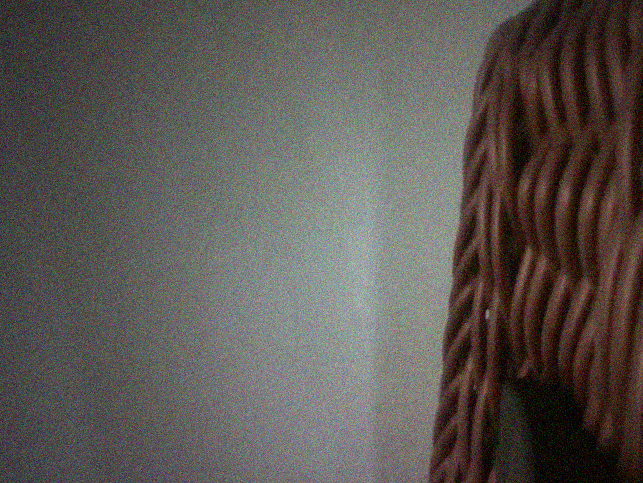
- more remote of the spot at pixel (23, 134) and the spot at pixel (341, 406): The spot at pixel (341, 406)
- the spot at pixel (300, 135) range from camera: 24.1 cm
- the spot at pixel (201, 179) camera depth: 22.5 cm
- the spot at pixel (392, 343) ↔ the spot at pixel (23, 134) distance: 16.6 cm
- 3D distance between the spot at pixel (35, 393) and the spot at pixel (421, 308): 15.9 cm
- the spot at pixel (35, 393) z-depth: 20.8 cm
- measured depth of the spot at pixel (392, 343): 27.4 cm
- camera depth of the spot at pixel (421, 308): 27.9 cm
